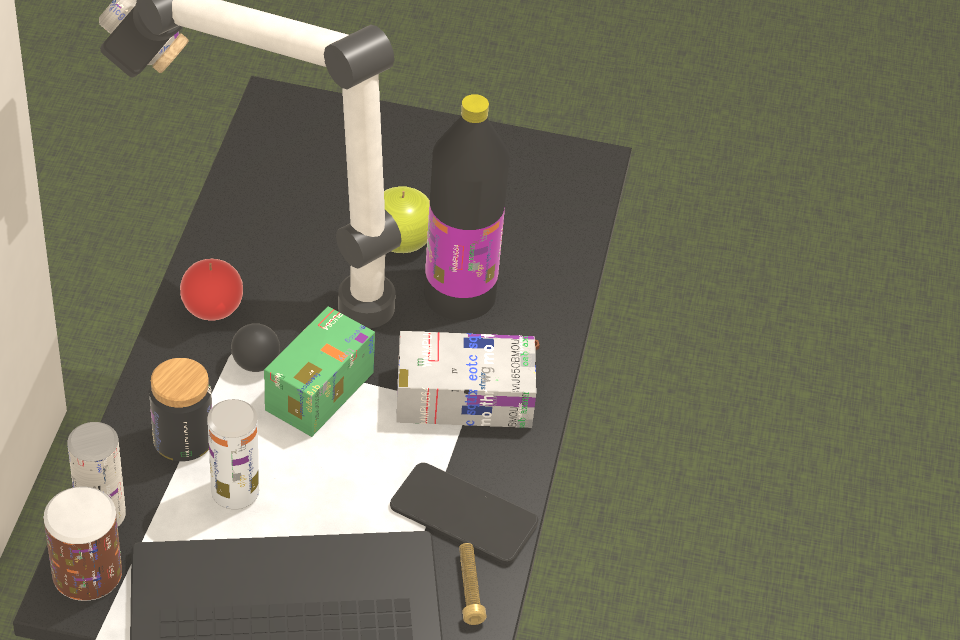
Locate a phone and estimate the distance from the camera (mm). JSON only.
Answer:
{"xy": [464, 512], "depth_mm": 2352}

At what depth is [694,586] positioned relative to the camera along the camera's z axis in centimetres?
331.5

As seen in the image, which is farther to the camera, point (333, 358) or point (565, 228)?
point (565, 228)

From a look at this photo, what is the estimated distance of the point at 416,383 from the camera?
2.402 m

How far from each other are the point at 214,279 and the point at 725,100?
5.978 feet

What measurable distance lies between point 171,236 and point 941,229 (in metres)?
1.398

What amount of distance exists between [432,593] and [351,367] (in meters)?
0.300

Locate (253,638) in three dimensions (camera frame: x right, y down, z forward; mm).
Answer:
(-237, 333, 2219)

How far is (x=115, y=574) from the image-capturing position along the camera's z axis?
88.62 inches

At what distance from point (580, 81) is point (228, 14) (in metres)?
1.811

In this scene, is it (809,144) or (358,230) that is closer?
(358,230)

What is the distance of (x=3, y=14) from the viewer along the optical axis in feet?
9.219

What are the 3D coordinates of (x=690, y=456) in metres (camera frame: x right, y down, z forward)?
(0.346, 0.225, 3.490)

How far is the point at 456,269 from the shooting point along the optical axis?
2.495 m

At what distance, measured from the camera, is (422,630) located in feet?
7.348

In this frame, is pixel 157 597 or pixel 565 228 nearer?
pixel 157 597

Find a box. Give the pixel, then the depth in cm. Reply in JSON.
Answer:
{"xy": [319, 371], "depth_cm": 239.2}

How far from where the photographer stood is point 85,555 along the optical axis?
219.2 cm

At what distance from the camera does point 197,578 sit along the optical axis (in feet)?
7.436
